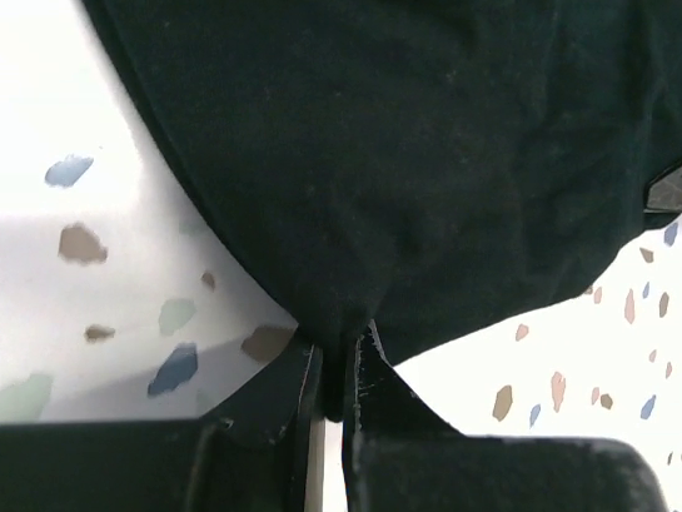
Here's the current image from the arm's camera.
A straight line from the surface at x=273, y=94 to the black cloth near x=384, y=129 would be 4.0 cm long.
A straight line from the surface at x=630, y=281 to the surface at x=587, y=39 would be 12.7 cm long.
A straight line from the surface at x=458, y=209 to the surface at x=64, y=306 would be 12.8 cm long.
A straight line from the surface at x=610, y=279 to the surface at x=334, y=135 would be 17.6 cm long.
Between the surface at x=64, y=306 and the black cloth near x=384, y=129, the lens is nearest to the surface at x=64, y=306.
